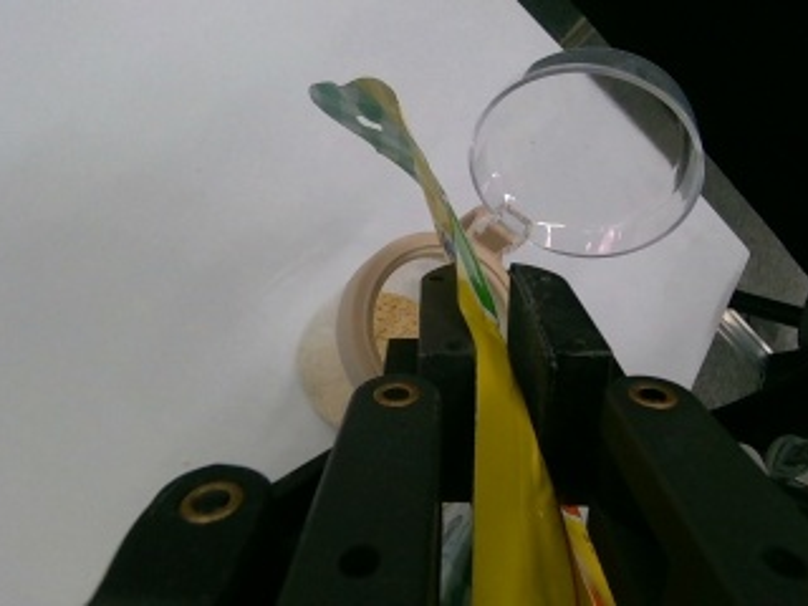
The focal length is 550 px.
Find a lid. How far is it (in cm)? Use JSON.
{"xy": [587, 152], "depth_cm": 19.8}
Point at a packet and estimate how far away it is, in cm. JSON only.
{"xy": [506, 443], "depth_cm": 8.2}
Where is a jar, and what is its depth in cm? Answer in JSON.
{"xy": [372, 324], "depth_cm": 20.3}
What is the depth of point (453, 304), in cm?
10.1
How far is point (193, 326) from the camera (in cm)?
26.1
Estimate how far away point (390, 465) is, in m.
0.06
